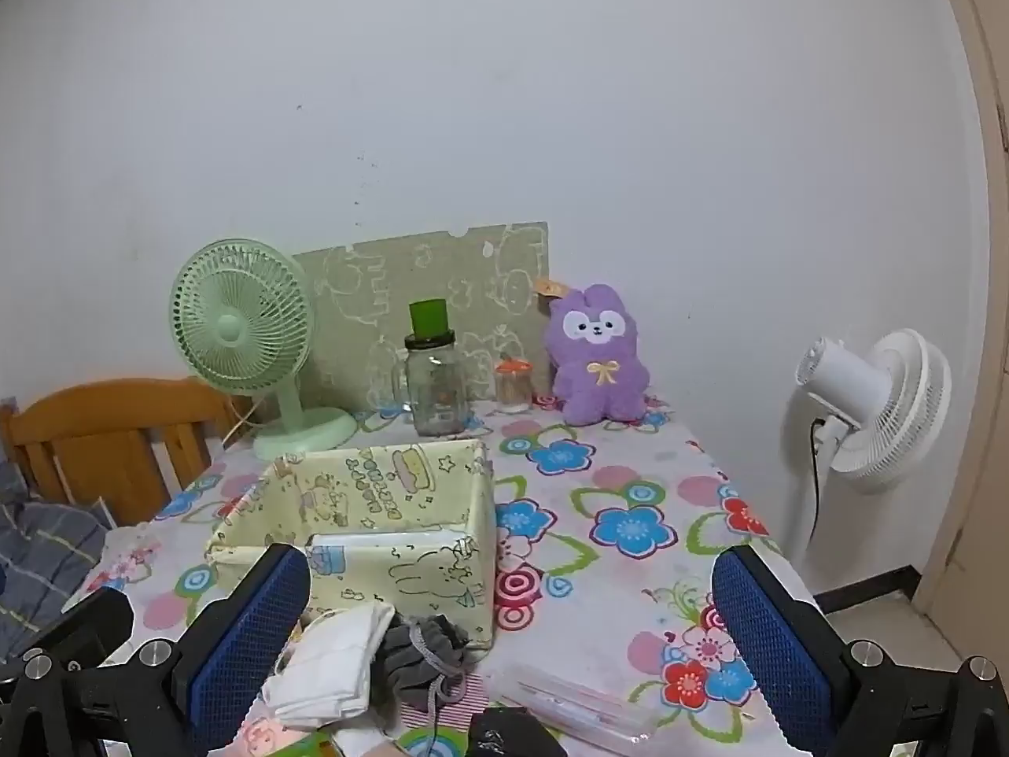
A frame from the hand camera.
With respect to the white cloth at [324, 685], the purple plush bunny is positioned to the right in the frame.
the on-screen vertical direction for getting the white cloth at [324, 685] to the white floor fan at [888, 398] is up
The translation of the green desk fan at [241, 312] that puts it where the purple plush bunny at [591, 337] is, in camera coordinates, is 449 millimetres to the right, 20 millimetres down and 141 millimetres forward.
